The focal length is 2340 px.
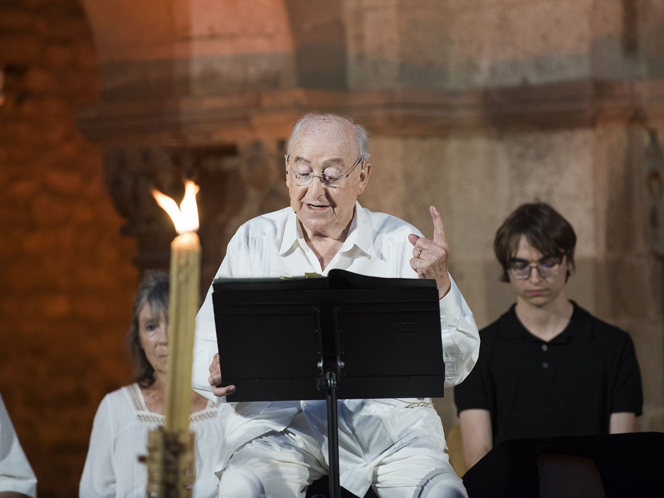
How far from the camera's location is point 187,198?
15.0 feet

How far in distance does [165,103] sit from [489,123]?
1825mm

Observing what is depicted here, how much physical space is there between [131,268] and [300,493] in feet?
35.0

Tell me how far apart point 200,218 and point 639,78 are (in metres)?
2.68

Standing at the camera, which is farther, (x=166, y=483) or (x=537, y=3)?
(x=537, y=3)

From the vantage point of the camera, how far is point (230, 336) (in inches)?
255

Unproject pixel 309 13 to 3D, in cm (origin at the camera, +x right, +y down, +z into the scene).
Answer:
(-12, -128, 1267)

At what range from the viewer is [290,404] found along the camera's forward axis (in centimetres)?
732

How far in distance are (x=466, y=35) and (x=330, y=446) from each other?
6489 mm

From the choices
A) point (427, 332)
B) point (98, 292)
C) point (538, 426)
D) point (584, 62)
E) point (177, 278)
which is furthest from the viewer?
point (98, 292)

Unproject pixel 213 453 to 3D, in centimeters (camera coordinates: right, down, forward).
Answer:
(-45, 78, 887)

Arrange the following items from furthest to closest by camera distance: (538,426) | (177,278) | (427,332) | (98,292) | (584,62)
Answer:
(98,292)
(584,62)
(538,426)
(427,332)
(177,278)

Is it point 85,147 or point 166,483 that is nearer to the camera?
point 166,483

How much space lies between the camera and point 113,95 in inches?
537

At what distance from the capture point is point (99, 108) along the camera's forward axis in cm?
1330

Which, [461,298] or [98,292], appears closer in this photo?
[461,298]

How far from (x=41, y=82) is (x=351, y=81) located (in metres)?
5.80

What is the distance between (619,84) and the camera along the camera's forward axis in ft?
39.0

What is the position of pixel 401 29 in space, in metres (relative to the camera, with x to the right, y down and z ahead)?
(0.36, -1.14, 12.20)

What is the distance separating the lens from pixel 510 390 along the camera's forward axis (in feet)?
31.0

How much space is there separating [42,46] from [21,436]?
116 inches

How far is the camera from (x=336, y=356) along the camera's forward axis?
6457mm

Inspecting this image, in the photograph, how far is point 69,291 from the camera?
17639mm
